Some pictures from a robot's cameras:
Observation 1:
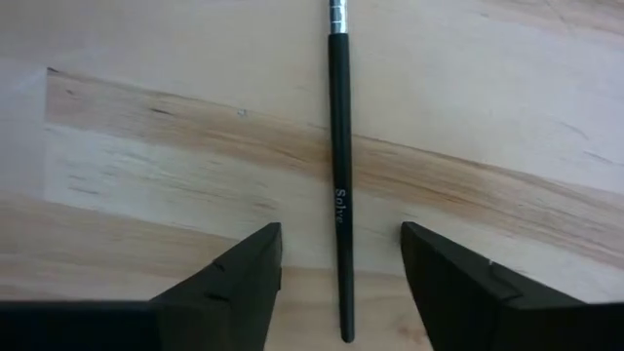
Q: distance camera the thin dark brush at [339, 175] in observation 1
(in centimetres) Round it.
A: 11
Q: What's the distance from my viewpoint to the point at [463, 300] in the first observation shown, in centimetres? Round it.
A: 7
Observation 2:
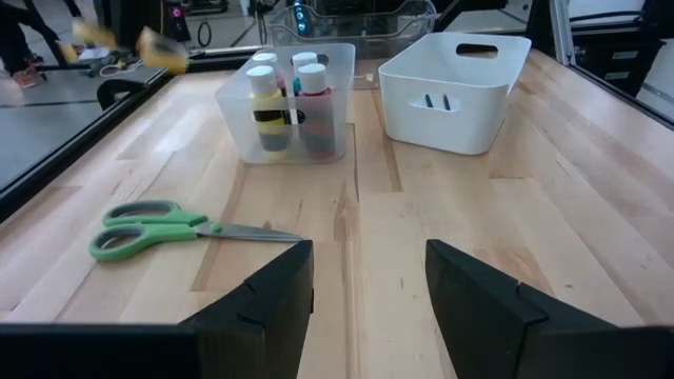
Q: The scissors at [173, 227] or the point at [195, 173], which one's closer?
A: scissors at [173, 227]
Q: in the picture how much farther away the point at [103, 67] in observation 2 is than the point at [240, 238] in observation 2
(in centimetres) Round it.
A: 335
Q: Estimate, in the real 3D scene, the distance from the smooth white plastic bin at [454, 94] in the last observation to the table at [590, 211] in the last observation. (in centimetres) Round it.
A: 16
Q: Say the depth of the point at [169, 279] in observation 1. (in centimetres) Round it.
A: 12
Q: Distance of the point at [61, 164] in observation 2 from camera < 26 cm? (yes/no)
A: No
